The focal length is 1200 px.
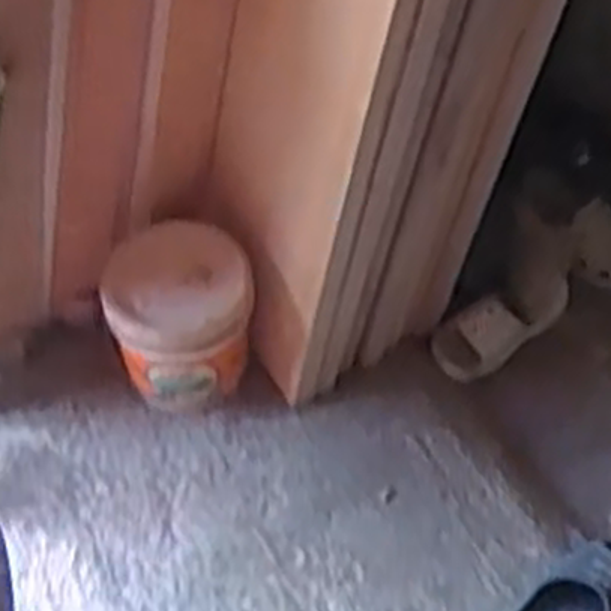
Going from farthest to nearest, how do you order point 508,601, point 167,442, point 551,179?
1. point 551,179
2. point 167,442
3. point 508,601

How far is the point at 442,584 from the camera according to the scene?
1.52 m

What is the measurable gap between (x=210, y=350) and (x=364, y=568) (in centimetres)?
34.5

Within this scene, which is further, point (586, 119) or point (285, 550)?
point (586, 119)

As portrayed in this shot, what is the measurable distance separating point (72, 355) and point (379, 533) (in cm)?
51.7

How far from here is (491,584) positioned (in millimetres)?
1509

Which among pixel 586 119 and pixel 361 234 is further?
pixel 586 119

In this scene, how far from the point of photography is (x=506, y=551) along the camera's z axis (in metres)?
1.53

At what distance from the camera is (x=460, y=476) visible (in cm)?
160.9

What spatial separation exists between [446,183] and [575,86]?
35.7cm

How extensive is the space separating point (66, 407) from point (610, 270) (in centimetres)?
82.7

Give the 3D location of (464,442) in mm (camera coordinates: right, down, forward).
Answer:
(223, 191, 1667)

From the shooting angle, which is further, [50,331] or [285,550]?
[50,331]

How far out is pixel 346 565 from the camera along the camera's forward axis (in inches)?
60.89

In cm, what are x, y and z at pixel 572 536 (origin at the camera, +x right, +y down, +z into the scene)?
(34.9, 30.2, 154.6)

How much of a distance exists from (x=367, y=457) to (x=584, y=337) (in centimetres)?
41.4

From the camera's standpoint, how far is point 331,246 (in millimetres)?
1669

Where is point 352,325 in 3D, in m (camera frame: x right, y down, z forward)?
(0.067, 0.028, 1.702)

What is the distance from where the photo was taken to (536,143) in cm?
190.8

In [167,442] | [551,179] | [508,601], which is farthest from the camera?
[551,179]

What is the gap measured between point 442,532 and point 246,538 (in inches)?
10.07

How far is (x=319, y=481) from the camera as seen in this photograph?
1616 millimetres

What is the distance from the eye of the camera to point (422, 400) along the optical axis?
1.73 metres
